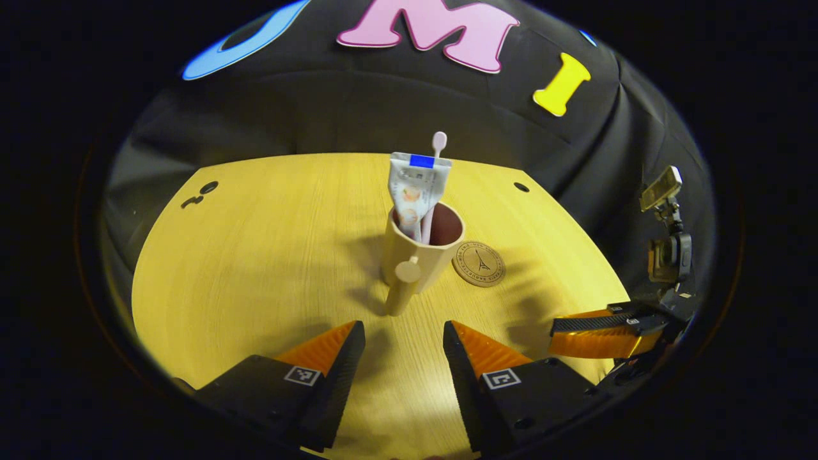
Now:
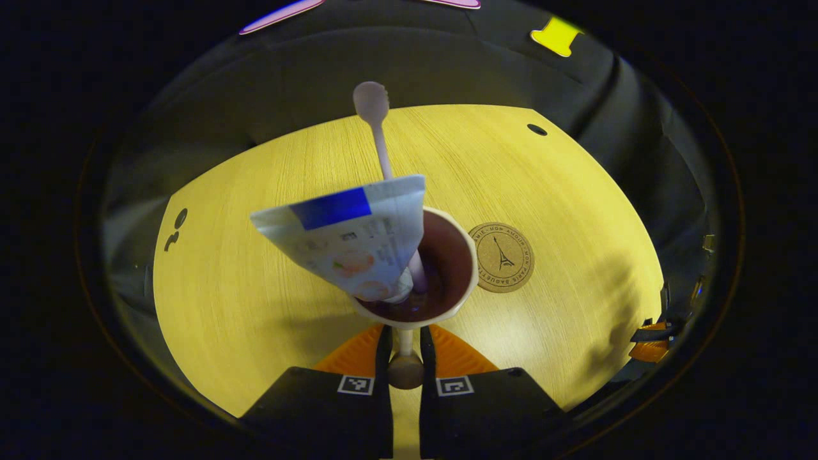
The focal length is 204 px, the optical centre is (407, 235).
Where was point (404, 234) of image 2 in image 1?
[438, 186]
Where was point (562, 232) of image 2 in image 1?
[530, 257]
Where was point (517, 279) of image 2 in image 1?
[491, 279]
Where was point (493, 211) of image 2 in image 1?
[476, 234]
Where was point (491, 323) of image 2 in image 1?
[471, 308]
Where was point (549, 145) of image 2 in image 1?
[530, 200]
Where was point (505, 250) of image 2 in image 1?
[483, 259]
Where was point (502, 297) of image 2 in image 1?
[480, 291]
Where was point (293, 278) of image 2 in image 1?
[316, 250]
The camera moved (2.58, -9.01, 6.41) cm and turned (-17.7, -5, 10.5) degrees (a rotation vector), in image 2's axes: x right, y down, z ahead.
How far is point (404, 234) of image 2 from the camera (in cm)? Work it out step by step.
Match in image 1: (438, 186)
Lens distortion: too large to triangulate
Estimated depth ≈ 6.2 cm
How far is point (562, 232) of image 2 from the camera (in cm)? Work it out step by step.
Match in image 1: (530, 257)
Lens distortion: too large to triangulate
Estimated depth ≈ 23.1 cm
